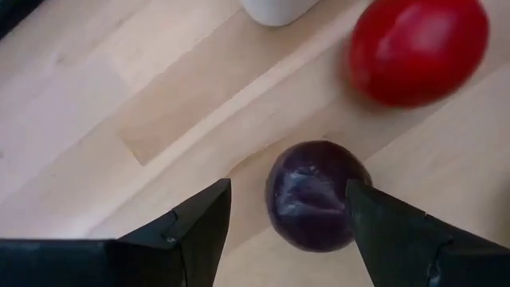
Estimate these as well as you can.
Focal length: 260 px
<question>What planar nudge makes the fingers point straight at the small dark purple round fruit? Use inches.</question>
<answer>0.7 to the right; 0.7 down</answer>
<question>Before approaching the apple, how far must I move horizontally and vertically to be lined up? Use inches.</question>
<answer>2.8 to the right; 2.3 up</answer>
<question>What forward distance along the approach axis separates the fingertips from the apple? Use inches. Digits only.</question>
<answer>1.6</answer>
<question>tcp to the small dark purple round fruit along the approach axis, how far
Use inches. Digits only.</question>
<answer>1.0</answer>
